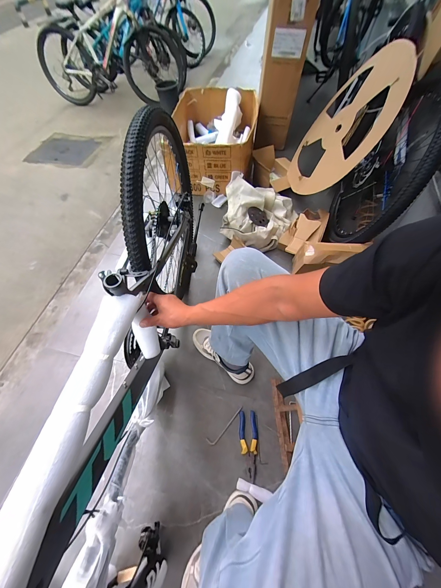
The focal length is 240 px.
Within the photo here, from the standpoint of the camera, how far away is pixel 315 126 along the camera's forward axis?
119.7 centimetres

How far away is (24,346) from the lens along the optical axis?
125.7 cm

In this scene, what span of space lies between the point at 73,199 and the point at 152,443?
1819mm

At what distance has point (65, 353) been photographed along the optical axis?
1092mm

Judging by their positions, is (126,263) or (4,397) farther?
(4,397)

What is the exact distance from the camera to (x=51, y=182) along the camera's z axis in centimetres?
190.9

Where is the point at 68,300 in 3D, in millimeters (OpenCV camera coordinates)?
(-909, 37, 1412)

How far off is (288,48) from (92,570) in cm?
185.5

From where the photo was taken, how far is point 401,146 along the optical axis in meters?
0.823

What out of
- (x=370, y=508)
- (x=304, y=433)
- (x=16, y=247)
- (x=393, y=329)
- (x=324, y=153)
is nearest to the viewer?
(x=393, y=329)

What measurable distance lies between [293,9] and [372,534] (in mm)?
1625

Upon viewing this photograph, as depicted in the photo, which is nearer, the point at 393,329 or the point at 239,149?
the point at 393,329

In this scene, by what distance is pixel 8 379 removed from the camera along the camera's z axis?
3.802ft

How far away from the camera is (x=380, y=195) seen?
971mm

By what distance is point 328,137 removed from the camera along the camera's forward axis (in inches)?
41.95

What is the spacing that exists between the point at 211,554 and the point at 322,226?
1160 millimetres

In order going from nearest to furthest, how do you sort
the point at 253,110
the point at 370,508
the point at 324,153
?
1. the point at 370,508
2. the point at 324,153
3. the point at 253,110

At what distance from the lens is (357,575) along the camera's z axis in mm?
315

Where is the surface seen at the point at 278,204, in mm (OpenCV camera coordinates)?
(296, -460, 1210)

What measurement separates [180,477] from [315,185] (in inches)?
48.70

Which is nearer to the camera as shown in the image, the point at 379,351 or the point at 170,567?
the point at 379,351

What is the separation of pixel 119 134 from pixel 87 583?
2942 millimetres

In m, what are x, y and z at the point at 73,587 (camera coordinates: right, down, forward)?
(-0.272, 0.541, 0.435)
